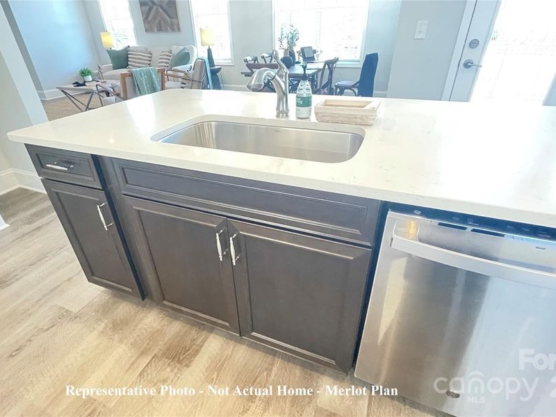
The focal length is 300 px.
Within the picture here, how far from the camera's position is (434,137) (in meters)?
1.01

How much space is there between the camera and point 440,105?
1.41m

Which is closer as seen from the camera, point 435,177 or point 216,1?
point 435,177

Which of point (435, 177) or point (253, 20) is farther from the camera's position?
point (253, 20)

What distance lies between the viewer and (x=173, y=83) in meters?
4.80

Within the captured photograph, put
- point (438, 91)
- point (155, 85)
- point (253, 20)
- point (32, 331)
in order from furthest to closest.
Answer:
point (253, 20)
point (155, 85)
point (438, 91)
point (32, 331)

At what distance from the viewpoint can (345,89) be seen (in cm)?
470

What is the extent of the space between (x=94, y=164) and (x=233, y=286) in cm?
70

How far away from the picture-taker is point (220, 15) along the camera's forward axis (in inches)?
230

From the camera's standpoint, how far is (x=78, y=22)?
681cm

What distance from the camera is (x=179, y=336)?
1423 mm

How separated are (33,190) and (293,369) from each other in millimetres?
2920

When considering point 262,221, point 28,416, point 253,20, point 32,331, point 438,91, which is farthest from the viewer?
point 253,20

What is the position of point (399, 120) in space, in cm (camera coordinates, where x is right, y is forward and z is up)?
(48, 120, 35)

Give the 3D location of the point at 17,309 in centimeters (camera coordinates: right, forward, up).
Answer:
(-142, 157, -55)

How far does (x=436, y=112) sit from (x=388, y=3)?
15.5 ft

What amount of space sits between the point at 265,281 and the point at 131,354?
791 mm

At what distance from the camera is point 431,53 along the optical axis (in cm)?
273

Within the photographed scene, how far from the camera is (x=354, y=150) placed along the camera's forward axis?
119 cm

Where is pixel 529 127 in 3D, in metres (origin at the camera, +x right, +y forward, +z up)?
(0.88, 1.08, 0.28)

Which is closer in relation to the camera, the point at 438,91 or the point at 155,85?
the point at 438,91

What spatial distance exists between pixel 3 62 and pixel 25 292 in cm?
171

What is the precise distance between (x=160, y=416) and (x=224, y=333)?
1.35ft
